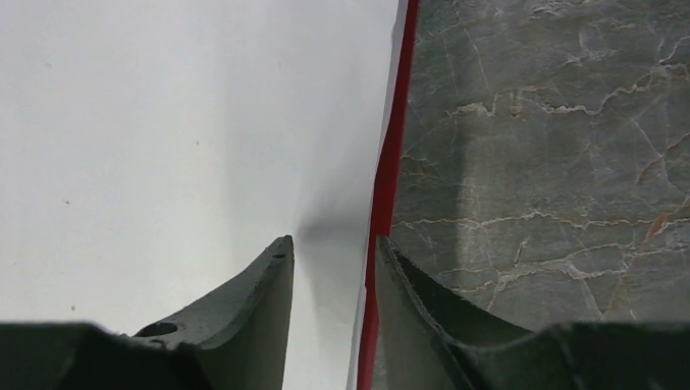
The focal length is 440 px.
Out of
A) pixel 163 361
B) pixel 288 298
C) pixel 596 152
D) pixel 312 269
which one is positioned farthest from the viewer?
pixel 312 269

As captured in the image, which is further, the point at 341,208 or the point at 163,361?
the point at 341,208

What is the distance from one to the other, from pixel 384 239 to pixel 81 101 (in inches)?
5.21

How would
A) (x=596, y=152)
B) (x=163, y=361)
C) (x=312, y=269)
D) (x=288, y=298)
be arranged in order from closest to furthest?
(x=163, y=361) → (x=288, y=298) → (x=596, y=152) → (x=312, y=269)

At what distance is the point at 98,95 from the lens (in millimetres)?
170

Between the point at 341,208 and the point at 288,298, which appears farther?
the point at 341,208

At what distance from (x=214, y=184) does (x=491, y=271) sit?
0.11m

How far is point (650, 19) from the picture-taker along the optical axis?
0.14 metres

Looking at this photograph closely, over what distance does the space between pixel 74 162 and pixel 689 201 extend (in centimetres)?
22.9

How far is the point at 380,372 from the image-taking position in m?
0.18

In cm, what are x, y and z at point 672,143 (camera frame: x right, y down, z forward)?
(10.9, -1.7, 14.7)

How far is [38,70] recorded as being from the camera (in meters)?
0.17

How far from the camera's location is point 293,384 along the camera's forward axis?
18.2cm

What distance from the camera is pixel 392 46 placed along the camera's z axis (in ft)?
0.50

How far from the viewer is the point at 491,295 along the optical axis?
0.16 m

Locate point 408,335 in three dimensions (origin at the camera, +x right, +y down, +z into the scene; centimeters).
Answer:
(1.1, 2.5, 8.0)

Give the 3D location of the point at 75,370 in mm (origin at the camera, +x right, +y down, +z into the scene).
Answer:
(-20, 13, 32)

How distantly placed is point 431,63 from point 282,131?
2.30 inches

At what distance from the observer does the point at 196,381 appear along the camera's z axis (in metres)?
0.05

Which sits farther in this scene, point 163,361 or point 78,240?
point 78,240

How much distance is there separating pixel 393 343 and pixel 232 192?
0.10 meters

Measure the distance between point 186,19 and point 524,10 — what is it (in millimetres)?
119

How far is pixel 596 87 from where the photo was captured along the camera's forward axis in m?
0.15
